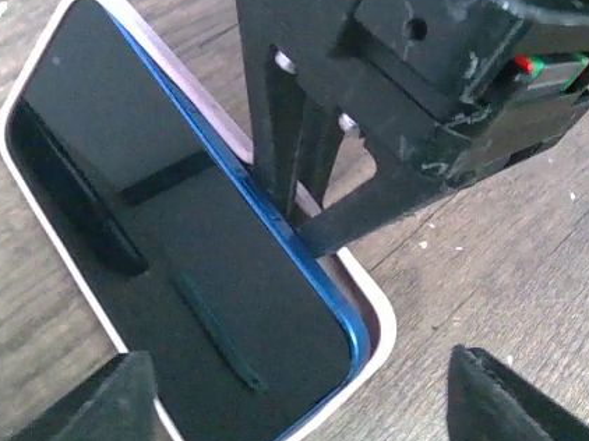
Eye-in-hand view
Q1. At what distance from the camera does the blue phone at x=166, y=250 appear? Tell me briefly.
A1. Looks like 0.161 metres.

Q2. Does pixel x=63, y=18 fall at a range of less than 0.4 metres from the camera?
A2. yes

Q3. Can you tell how far the pale pink phone case at x=377, y=317 is from the camera? Tell me briefly.
A3. 0.141 metres or so.

